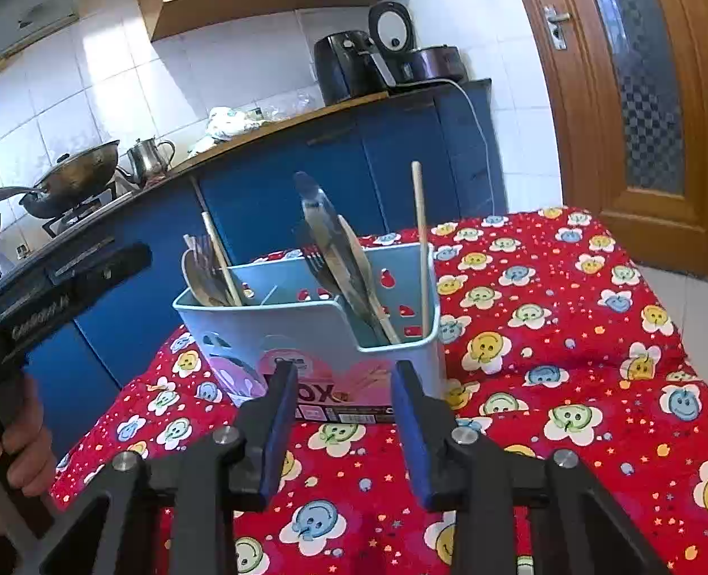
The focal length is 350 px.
Q: distance between the spot at pixel (110, 387) and the spot at pixel (301, 154)?
a) 106.9 cm b) 71.8 cm c) 159.1 cm d) 48.3 cm
Answer: b
Compute the depth of the spot at pixel (285, 49) in camera coordinates.
a) 526.5 cm b) 1120.3 cm c) 116.3 cm d) 247.5 cm
Answer: c
Depth check: which is nearer the camera, the spot at pixel (110, 387) or the spot at pixel (239, 348)?
a) the spot at pixel (110, 387) b) the spot at pixel (239, 348)
Answer: b
Would you say the spot at pixel (308, 459) is behind the spot at pixel (301, 154), depth-wise, from the camera's view?
a) No b) Yes
Answer: a
